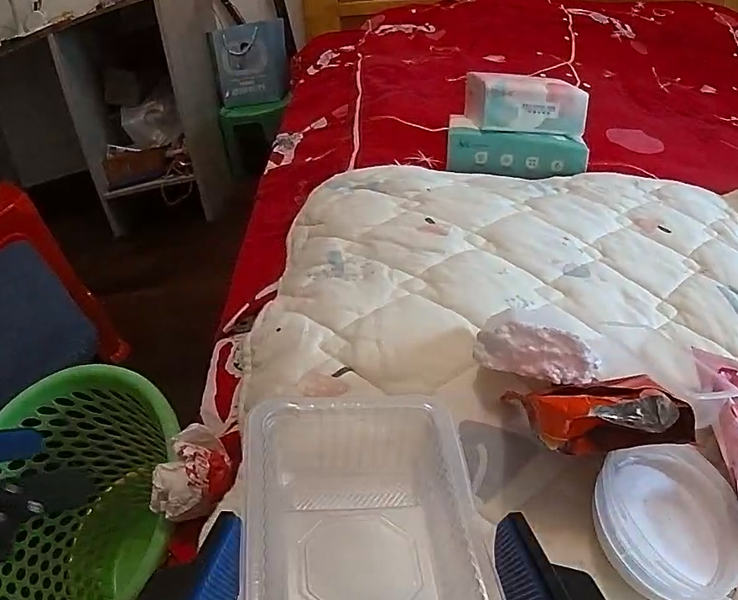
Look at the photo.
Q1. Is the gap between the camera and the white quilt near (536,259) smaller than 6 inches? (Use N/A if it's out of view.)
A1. No

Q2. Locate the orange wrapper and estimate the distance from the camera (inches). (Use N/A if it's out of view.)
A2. (604,418), 7 inches

